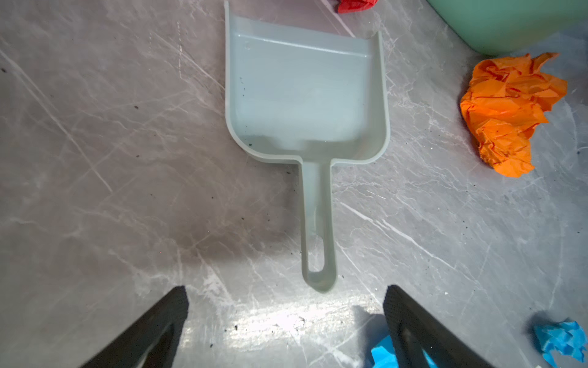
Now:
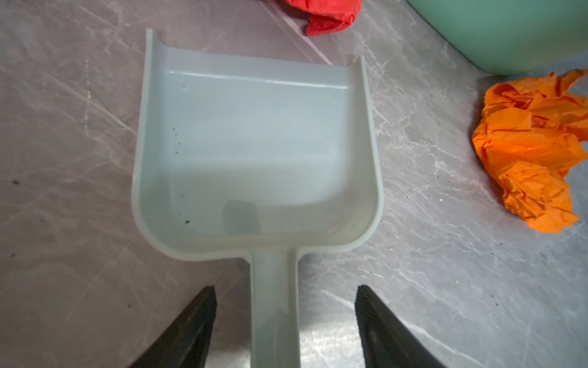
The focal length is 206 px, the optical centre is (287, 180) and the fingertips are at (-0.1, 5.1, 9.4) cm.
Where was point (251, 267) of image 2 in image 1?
[302, 167]
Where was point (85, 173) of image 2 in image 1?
[181, 105]
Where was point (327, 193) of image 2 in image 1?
[347, 134]
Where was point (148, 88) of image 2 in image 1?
[227, 45]
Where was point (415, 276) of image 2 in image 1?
[408, 201]
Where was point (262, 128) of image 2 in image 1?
[302, 83]
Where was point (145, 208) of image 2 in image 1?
[233, 124]
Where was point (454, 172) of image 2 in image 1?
[443, 128]
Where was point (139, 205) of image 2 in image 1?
[230, 121]
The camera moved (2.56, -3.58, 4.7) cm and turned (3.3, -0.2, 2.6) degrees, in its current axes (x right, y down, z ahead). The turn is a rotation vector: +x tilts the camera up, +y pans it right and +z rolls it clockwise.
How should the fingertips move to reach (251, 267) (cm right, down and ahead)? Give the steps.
Match in image 1: (302, 167)
Lens distortion: small, but non-square pixels can throw off triangulation
Depth by eye: about 8.8 cm
Right of the camera: about -1.5 cm
Down from the camera: about 3.5 cm
Offset = (right, down, depth) - fingertips = (-1.5, 3.5, 8.8) - (-0.1, 5.1, 9.4) = (-1.4, -1.6, -0.6) cm
Between the fingers? maybe
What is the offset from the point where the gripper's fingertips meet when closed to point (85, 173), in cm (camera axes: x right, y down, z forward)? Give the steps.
Match in image 1: (181, 105)
Lens distortion: small
With the camera's turn undone = (181, 105) rotated by (-3.3, 0.2, -2.6) degrees = (181, 123)
Parallax in x = 181 - 85 = 96 px
Pixels from centre = 181 - 287 = -106 px
Depth = (focal length * move right - pixels from centre * move ahead) / parallax = (206 * 2.56 - (-106) * 4.7) / 96 = (527.36 - (-498.2)) / 96 = 1025.56 / 96 = 10.7 cm
Right of the camera = (x - centre x) * depth / focal length = (85 - 287) * 10.7 / 206 = -10.5 cm
Down from the camera = (y - centre y) * depth / focal length = (173 - 180) * 10.7 / 206 = -0.4 cm
Offset = (right, down, depth) - fingertips = (-10.5, -0.4, 10.7) - (-0.1, 5.1, 9.4) = (-10.4, -5.5, 1.3) cm
Between the fingers? no
